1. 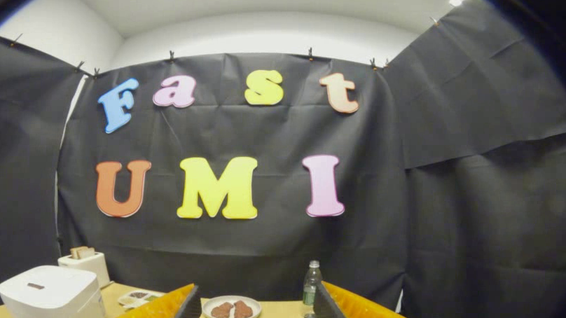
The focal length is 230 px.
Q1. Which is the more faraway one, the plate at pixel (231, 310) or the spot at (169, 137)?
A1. The spot at (169, 137)

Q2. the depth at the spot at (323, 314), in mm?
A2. ~105 mm

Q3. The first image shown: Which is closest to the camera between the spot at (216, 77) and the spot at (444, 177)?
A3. The spot at (444, 177)

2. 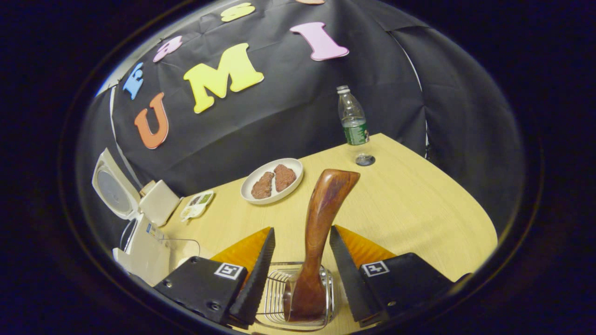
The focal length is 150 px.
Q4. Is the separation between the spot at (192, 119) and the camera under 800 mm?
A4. Yes

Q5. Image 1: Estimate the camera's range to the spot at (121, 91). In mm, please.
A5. ~1001 mm

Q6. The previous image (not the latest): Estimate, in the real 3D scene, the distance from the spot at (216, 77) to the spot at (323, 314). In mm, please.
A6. ~1238 mm

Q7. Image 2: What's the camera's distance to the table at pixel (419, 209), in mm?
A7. ~190 mm

